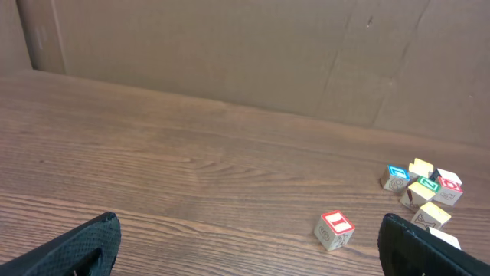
After a horizontal flip of the picture, which one should I tell a viewer is the leftmost, the pale cube at column 334, row 229 or the yellow-faced cube at column 431, row 217?
the yellow-faced cube
If the yellow-faced cube at column 431, row 217 and the pale cube at column 334, row 229 traded places, would the pale cube at column 334, row 229 end up to the right or left of the yellow-faced cube at column 431, row 217?
right
